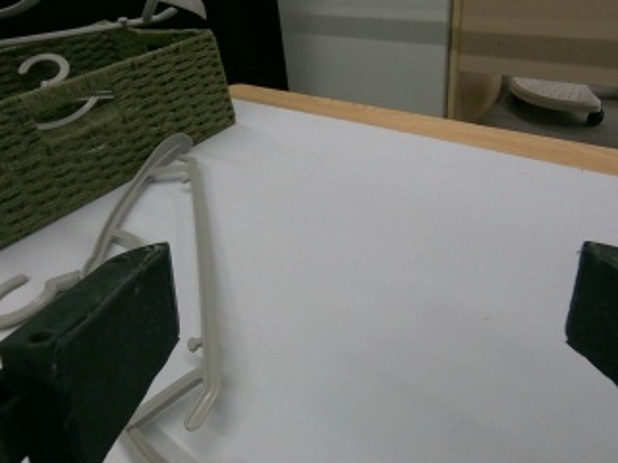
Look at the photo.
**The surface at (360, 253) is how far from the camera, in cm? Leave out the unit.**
33.8

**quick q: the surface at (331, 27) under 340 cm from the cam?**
yep

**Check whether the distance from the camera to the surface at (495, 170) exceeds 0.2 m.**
yep

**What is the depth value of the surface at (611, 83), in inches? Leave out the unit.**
46.1

